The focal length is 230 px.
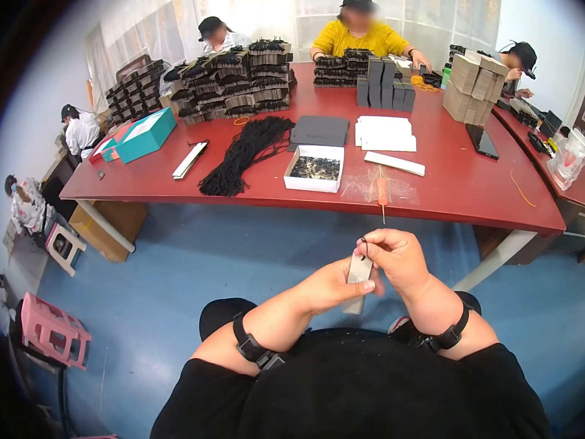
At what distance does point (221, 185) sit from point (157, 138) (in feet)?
1.327

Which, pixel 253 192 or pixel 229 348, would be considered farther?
pixel 253 192

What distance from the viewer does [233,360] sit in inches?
11.31

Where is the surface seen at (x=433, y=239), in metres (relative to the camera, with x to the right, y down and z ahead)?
(0.827, 0.115, 1.141)

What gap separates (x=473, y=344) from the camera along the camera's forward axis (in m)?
0.233

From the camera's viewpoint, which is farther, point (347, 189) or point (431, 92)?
point (431, 92)

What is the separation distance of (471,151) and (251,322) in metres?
0.629

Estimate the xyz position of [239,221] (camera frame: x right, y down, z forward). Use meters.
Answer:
(-0.323, 0.009, 1.333)

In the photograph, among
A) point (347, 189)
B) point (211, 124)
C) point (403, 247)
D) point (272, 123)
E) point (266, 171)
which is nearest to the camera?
point (403, 247)

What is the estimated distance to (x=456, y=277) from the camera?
3.136ft

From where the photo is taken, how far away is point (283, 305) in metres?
0.314

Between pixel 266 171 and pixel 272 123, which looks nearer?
pixel 266 171

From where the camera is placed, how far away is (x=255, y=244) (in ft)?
3.967

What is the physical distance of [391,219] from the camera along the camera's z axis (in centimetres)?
126.4

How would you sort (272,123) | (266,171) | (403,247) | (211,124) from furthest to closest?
(211,124) > (272,123) > (266,171) > (403,247)

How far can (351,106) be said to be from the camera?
2.484 feet

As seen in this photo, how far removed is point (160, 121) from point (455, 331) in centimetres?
93.5

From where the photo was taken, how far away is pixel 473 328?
0.243 meters

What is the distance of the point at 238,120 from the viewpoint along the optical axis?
638 mm

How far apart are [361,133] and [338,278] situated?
327mm

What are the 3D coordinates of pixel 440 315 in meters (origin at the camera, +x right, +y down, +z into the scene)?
(0.216, 0.143, 0.258)

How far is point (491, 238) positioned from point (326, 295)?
1.343 meters

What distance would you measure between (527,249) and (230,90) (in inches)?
55.73
